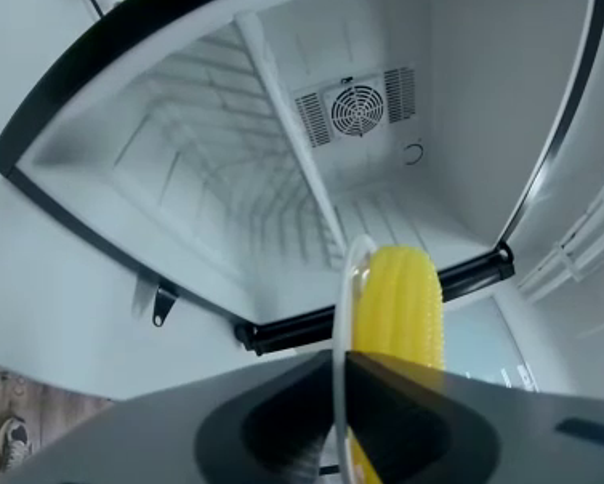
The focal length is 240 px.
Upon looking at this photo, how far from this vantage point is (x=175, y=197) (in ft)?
0.948

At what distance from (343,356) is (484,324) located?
3058mm

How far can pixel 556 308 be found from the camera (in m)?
1.851

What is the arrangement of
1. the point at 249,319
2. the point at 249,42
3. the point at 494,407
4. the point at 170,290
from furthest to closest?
the point at 249,319 → the point at 170,290 → the point at 249,42 → the point at 494,407

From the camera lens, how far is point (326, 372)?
0.332 ft

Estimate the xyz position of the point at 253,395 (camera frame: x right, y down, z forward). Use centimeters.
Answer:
(-1.6, 4.8, 7.0)

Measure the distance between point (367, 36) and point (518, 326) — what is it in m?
3.192

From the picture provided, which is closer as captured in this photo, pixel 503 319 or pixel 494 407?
pixel 494 407

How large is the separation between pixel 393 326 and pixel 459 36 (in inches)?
13.25

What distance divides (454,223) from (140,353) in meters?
0.481

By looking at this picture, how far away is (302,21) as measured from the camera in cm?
23.0

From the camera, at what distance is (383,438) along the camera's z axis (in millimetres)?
80

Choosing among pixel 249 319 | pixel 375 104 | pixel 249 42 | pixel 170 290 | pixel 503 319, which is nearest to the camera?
pixel 249 42

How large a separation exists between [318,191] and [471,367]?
2960mm

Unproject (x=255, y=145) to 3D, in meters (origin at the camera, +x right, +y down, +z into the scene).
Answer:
(-0.076, -0.152, 0.368)

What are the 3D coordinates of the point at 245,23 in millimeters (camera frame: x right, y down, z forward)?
(-38, -128, 114)

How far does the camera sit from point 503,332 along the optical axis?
6.794 feet

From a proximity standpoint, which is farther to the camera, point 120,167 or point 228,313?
point 228,313

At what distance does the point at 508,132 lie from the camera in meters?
0.198

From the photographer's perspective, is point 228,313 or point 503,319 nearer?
point 228,313

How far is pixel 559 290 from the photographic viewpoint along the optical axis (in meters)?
1.888

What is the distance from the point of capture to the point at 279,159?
395 mm

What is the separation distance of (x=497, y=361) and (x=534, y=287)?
36.54 inches
